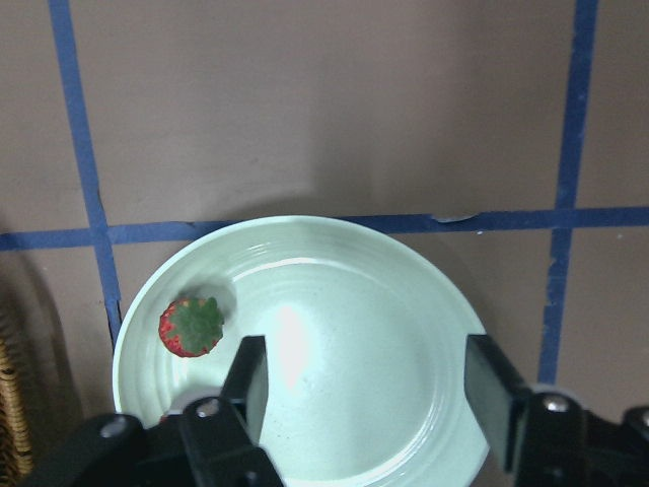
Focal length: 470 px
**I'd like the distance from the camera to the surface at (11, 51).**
225 mm

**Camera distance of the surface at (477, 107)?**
218 mm

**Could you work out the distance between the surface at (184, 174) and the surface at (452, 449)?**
200 mm

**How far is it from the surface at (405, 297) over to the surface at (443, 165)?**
67 mm

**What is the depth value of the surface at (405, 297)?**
235 mm

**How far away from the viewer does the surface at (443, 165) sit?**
227 mm

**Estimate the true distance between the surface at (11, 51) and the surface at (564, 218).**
277 mm

